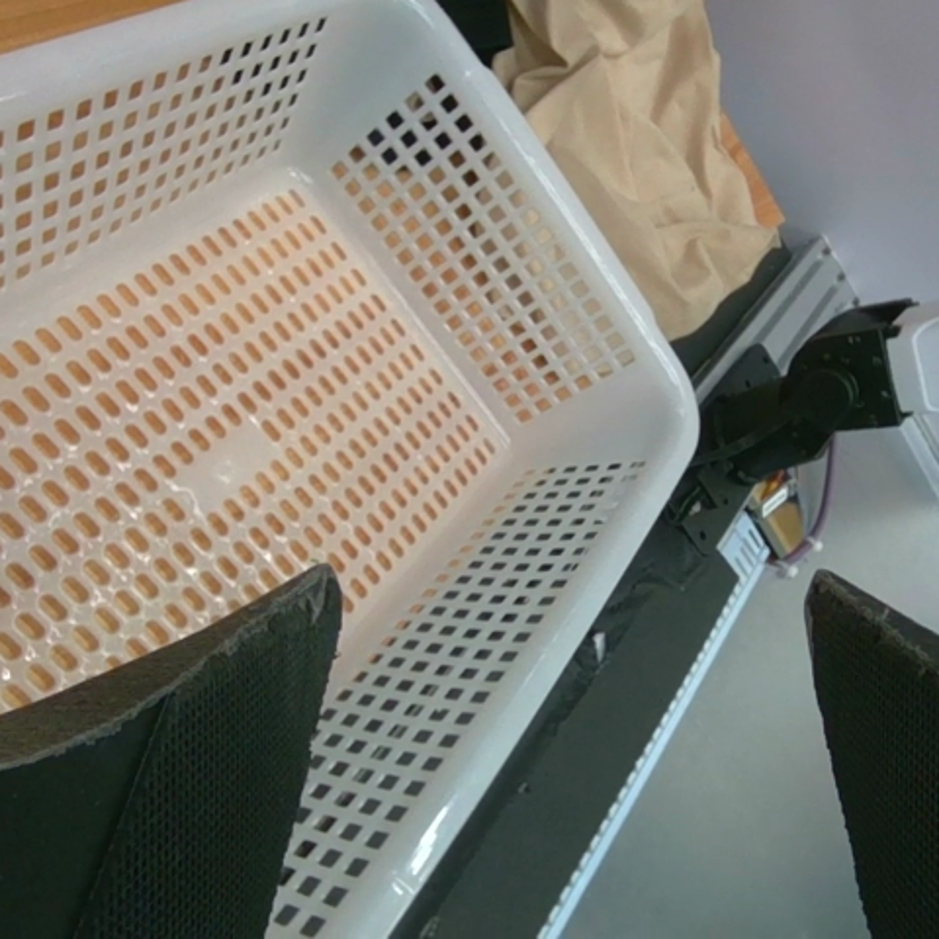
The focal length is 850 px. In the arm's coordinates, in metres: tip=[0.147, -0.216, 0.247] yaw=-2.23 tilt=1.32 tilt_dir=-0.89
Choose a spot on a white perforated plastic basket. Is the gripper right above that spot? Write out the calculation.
White perforated plastic basket: pixel (190, 317)
Where the gripper would land: (150, 686)
Offset right in the image ≈ -0.011 m, after correcting for the viewing angle (in raw pixels, the point is right of the landing spot)
Offset up in the image ≈ 0.155 m
Image right, in the arm's axes = (cos(yaw), sin(yaw)) = (cos(-2.23), sin(-2.23)) = (-0.612, -0.790)
Image up, in the arm's axes = (-sin(yaw), cos(yaw)) = (0.790, -0.612)
Move = offset right · image right + offset up · image up = -0.011 · (-0.612, -0.790) + 0.155 · (0.790, -0.612) = (0.129, -0.086) m
Target = tip + move = (0.147, -0.216) + (0.129, -0.086) = (0.276, -0.302) m
Distance to move = √(0.129² + (-0.086)²) = 0.155 m
Lined up (within 0.02 m)? 0.155 ≥ 0.02, so no
